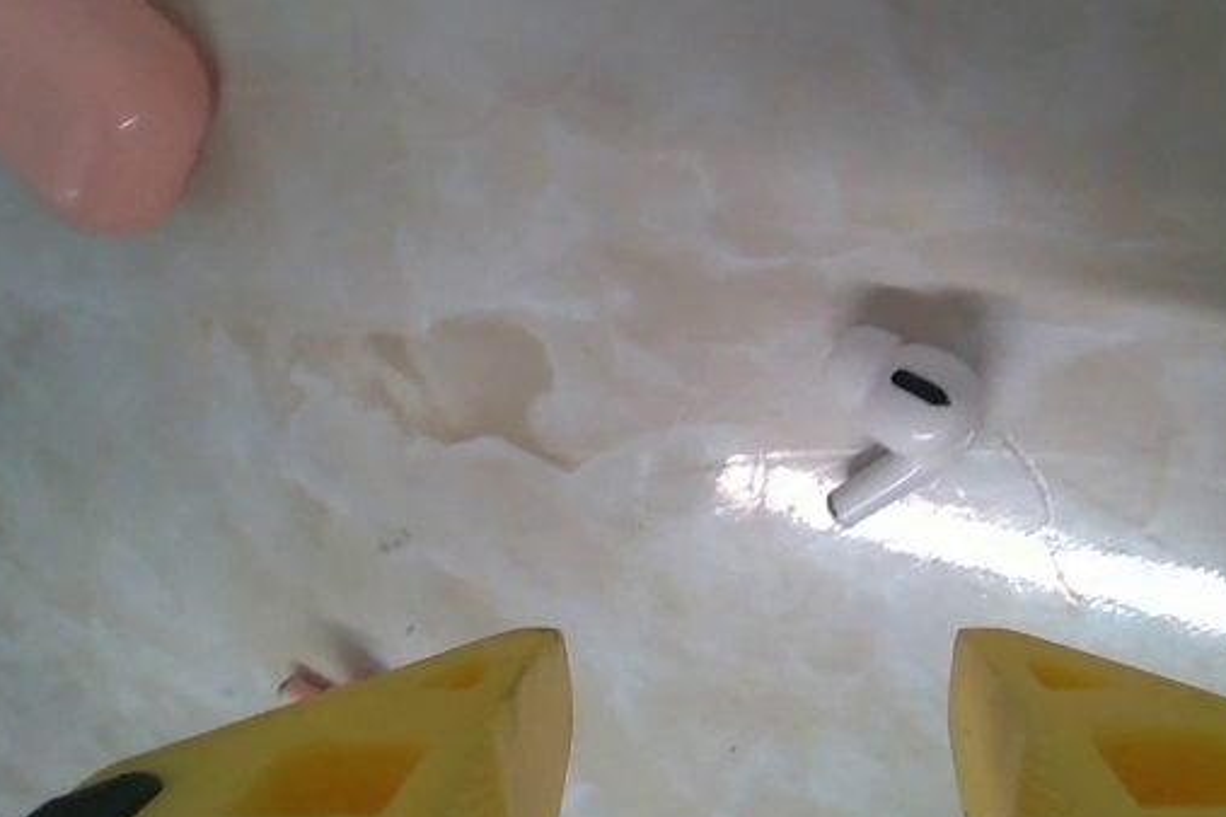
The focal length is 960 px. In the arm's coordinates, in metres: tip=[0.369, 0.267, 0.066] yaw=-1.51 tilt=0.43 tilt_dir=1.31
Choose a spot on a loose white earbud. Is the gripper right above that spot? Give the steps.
Loose white earbud: at (905, 412)
Going straight down, the gripper lands at: (897, 460)
Gap right in the image ≈ 0.002 m
Gap up in the image ≈ 0.009 m
Image right, in the arm's axes = (cos(yaw), sin(yaw)) = (cos(-1.51), sin(-1.51)) = (0.061, -0.998)
Image up, in the arm's axes = (-sin(yaw), cos(yaw)) = (0.998, 0.061)
Move = gap right * image right + gap up * image up = 0.002 * (0.061, -0.998) + 0.009 * (0.998, 0.061) = (0.009, -0.001) m
Target = tip + move = (0.369, 0.267) + (0.009, -0.001) = (0.378, 0.266) m
Length of the move = sqrt(0.009^2 + (-0.001)^2) = 0.009 m
Lined up (within 0.02 m)? 0.009 < 0.02, so yes
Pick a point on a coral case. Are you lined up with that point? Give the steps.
Coral case: at (88, 64)
Going straight down, the gripper lands at: (897, 460)
Gap right in the image ≈ -0.135 m
Gap up in the image ≈ 0.054 m
Image right, in the arm's axes = (cos(yaw), sin(yaw)) = (cos(-1.51), sin(-1.51)) = (0.061, -0.998)
Image up, in the arm's axes = (-sin(yaw), cos(yaw)) = (0.998, 0.061)
Move = gap right * image right + gap up * image up = -0.135 * (0.061, -0.998) + 0.054 * (0.998, 0.061) = (0.046, 0.138) m
Target = tip + move = (0.369, 0.267) + (0.046, 0.138) = (0.415, 0.405) m
Length of the move = sqrt(0.046^2 + 0.138^2) = 0.145 m
Lined up (within 0.02 m)? 0.145 >= 0.02, so no
